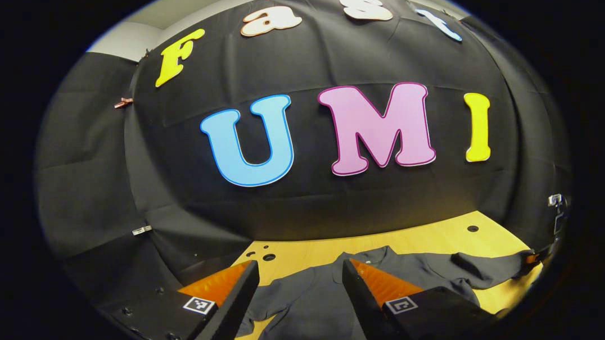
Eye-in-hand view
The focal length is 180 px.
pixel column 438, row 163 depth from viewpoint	48.8 cm
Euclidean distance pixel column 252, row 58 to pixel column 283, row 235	80.0 cm
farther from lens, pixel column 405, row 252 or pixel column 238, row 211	Pixel column 238, row 211
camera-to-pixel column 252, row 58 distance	50.4 cm
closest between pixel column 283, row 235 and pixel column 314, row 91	Pixel column 314, row 91
